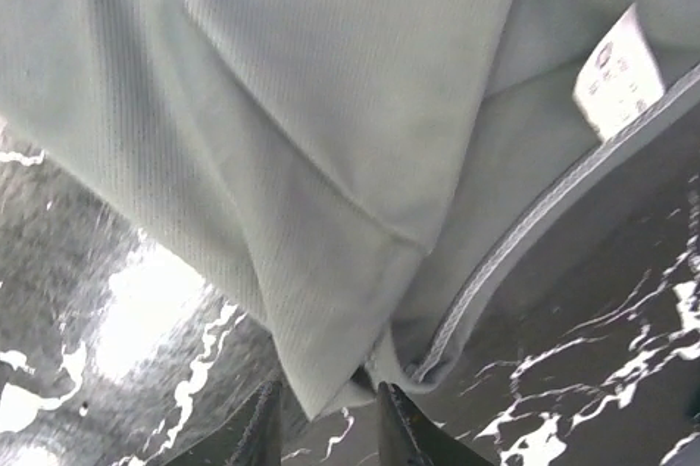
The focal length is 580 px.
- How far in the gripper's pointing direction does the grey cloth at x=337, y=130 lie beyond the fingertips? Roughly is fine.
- 3 in
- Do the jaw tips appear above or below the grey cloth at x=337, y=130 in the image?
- below
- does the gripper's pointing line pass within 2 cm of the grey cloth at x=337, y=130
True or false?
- false
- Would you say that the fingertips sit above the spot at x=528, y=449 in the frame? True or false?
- true
